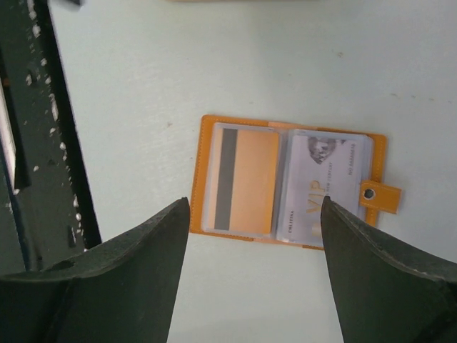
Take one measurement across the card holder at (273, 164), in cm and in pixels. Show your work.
Actual size ≈ 17.3 cm
Edges: (194, 172), (399, 197)
Size in the image = √((399 - 194)² + (197 - 172)²) = 207 px
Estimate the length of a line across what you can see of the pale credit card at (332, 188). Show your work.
Actual size ≈ 6.2 cm
Edges: (283, 183), (359, 192)
Size in the image = √((359 - 283)² + (192 - 183)²) = 77 px
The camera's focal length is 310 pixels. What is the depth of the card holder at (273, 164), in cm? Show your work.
Distance = focal length × actual size / size in the image = 310 × 17.3 / 207 = 25.9 cm
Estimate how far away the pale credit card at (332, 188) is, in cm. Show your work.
Distance = focal length × actual size / size in the image = 310 × 6.2 / 77 = 25.0 cm
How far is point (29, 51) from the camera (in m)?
0.28
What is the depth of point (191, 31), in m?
0.28
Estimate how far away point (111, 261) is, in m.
0.08
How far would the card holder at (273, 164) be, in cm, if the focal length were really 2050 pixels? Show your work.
Distance = focal length × actual size / size in the image = 2050 × 17.3 / 207 = 171.3 cm
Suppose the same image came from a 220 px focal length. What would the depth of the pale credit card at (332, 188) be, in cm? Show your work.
Distance = focal length × actual size / size in the image = 220 × 6.2 / 77 = 17.7 cm
